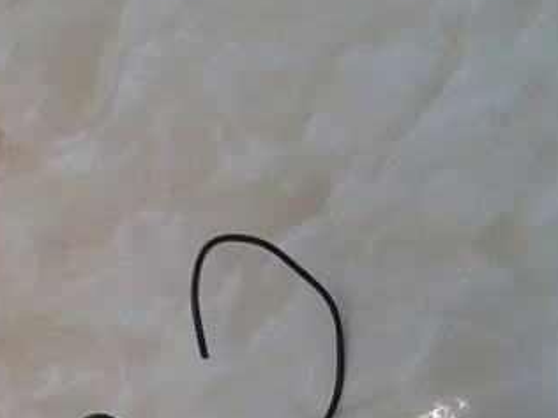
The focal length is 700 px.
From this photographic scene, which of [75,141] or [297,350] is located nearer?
[297,350]

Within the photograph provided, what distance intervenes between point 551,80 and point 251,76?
81 mm

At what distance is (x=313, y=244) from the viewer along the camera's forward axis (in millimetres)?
199

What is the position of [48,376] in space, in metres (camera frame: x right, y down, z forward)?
(-0.074, 0.054, 0.213)

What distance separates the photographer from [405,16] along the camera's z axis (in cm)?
20.6

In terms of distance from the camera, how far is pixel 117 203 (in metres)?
0.220

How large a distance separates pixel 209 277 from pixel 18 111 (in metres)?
0.096

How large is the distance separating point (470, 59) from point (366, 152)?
36 mm

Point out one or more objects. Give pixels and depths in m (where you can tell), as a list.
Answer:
- black cable (341, 362)
- table (458, 71): 0.198 m

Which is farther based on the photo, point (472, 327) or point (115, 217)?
point (115, 217)

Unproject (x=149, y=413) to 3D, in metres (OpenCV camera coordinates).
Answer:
(-0.039, 0.061, 0.201)

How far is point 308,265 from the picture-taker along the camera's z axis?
19.7 cm

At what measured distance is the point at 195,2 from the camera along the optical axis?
0.228 metres

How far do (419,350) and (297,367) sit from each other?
1.29 inches

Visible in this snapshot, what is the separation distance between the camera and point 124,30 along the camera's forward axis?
0.233m

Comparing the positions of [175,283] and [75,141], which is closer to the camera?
[175,283]

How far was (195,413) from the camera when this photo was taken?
197 mm

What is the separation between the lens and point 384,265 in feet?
0.629
